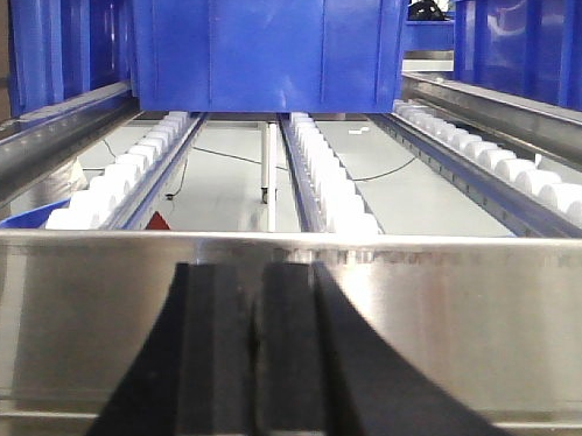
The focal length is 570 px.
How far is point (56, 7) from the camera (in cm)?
61.6
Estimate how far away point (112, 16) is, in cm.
83.5
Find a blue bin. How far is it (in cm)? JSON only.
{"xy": [233, 36], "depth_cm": 68.4}
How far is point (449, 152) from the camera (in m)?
0.587
